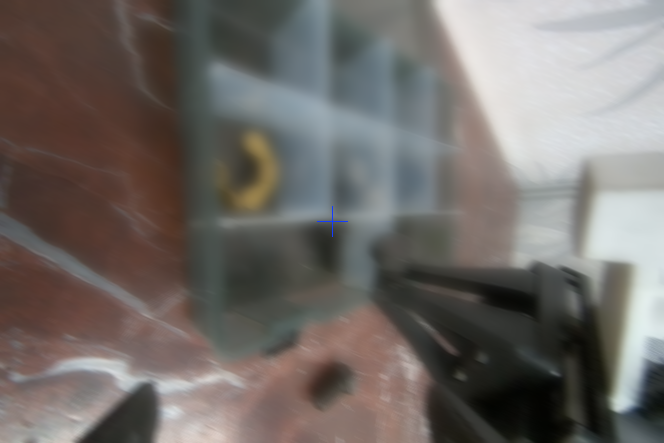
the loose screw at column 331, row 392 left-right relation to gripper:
Right.
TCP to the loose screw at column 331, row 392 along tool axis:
10.4cm.
